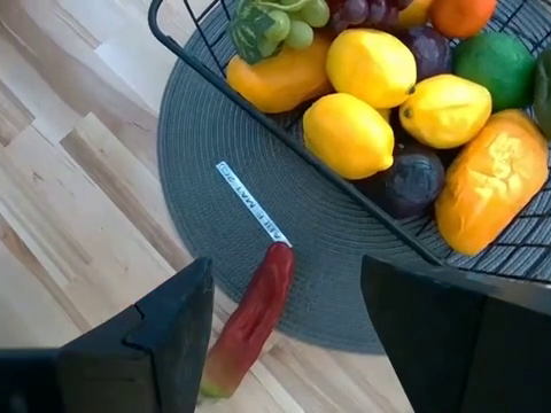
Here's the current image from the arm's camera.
Query: Find the depth of the grey round mat located at 224,137. Use cm.
Result: 34.3 centimeters
Query: Tell me if the red-and-green chili located at 248,316 is beyond 12 centimeters from the camera.
Result: yep
Query: Depth of the surface at 24,251 from the viewer, in cm?
Result: 33.5 centimeters
Query: How far away from the viewer does the surface at 377,107 sit, in cm?
Result: 26.7 centimeters
